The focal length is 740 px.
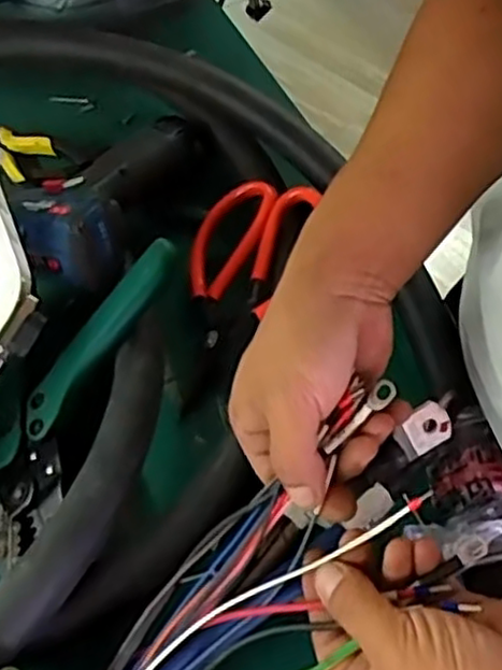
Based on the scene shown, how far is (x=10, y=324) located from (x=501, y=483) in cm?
30.4

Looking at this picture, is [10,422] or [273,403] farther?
[10,422]

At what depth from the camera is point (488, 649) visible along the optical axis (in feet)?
1.019

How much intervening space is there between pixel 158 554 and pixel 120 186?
10.26 inches

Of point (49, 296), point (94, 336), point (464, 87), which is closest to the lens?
point (464, 87)

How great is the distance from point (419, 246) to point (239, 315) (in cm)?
16.9

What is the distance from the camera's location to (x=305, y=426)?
35.6cm

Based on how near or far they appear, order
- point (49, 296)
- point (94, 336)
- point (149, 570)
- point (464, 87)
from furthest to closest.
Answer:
point (49, 296) → point (94, 336) → point (149, 570) → point (464, 87)

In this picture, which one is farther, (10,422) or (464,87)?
(10,422)

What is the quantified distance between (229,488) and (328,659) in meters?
0.117

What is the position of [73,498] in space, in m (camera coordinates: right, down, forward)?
(-0.095, 0.088, 0.425)

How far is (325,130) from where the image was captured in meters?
1.797

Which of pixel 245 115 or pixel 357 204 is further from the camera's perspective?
pixel 245 115

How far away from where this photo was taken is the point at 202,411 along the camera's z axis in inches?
20.09

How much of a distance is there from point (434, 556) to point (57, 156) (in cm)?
45.6

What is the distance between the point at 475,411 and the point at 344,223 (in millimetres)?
156

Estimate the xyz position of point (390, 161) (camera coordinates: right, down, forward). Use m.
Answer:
(0.070, -0.087, 0.363)

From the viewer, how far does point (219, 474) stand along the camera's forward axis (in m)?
0.456

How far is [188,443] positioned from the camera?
19.91 inches

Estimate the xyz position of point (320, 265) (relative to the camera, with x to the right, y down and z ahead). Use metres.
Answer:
(0.035, -0.035, 0.366)

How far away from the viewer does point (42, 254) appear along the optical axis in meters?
0.486

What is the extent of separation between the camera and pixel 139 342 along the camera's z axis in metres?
0.486

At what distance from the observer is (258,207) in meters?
0.564
